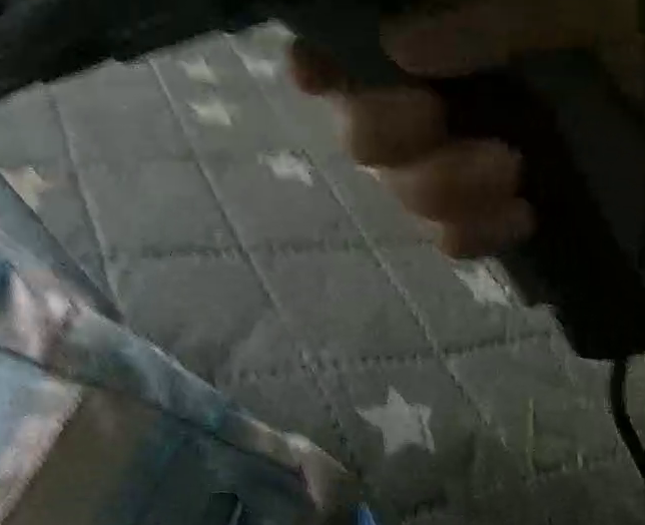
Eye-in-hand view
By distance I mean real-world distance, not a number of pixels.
**Question:** What's the spatial distance between the point at 55,342 and the point at 147,20?
**Answer:** 8.4 cm

**Question:** Estimate the camera's range to the point at 55,342.
**Answer:** 18.3 cm

**Question:** What's the distance from my viewpoint to the point at 147,20?
**Answer:** 15.3 cm

**Question:** Estimate depth: the point at 176,472.
**Answer:** 17.8 cm

**Question:** please estimate depth for the point at 129,259
**Answer:** 25.3 cm

